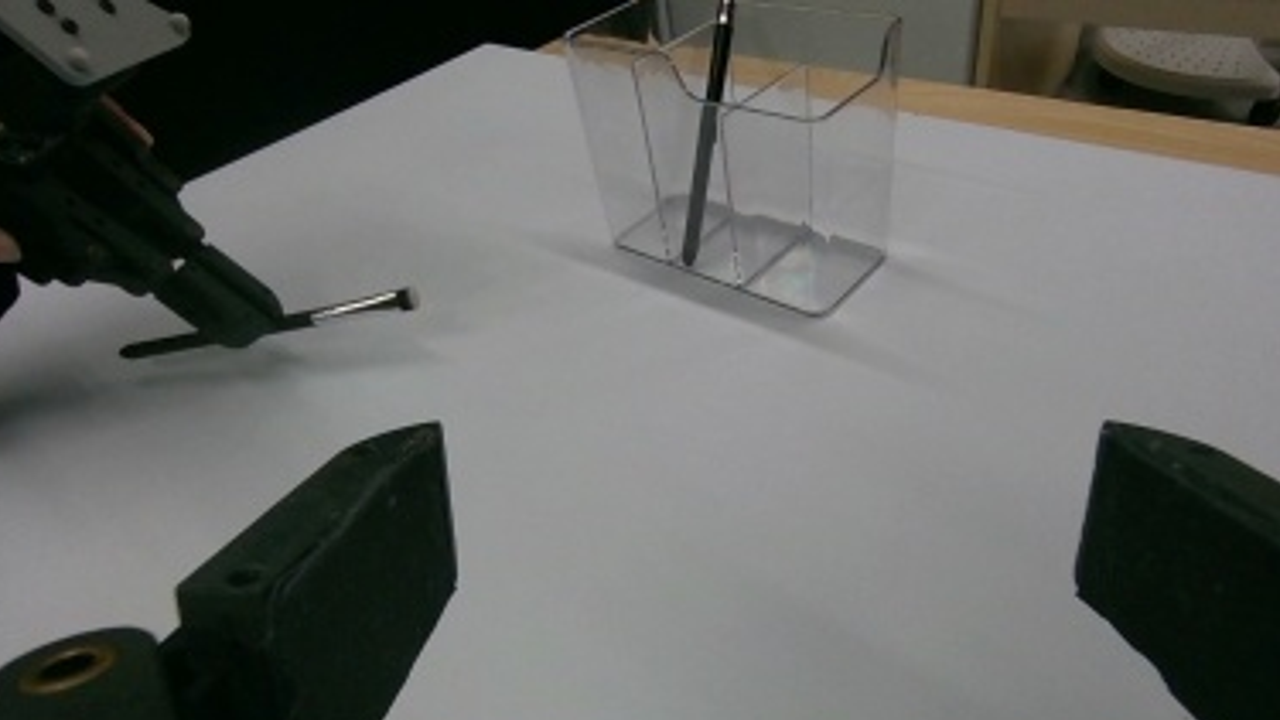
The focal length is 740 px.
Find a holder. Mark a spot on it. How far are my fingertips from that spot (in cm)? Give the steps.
Where the fingertips would meet: at (756, 451), depth ≈ 11.2 cm
Holder: at (745, 151), depth ≈ 27.7 cm
Forward = object depth - fingertip depth = 27.7 - 11.2 = 16.5 cm
Right of the fingertips ≈ 0.9 cm
Down from the fingertips ≈ -10.3 cm
Distance = sqrt(forward^2 + right^2 + down^2) = sqrt(16.5^2 + 0.9^2 + (-10.3)^2) = 19.5 cm
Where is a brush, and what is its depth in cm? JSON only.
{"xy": [346, 312], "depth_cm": 32.9}
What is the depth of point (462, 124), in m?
0.519
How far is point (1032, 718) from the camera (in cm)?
18.6
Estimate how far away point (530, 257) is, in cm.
37.7
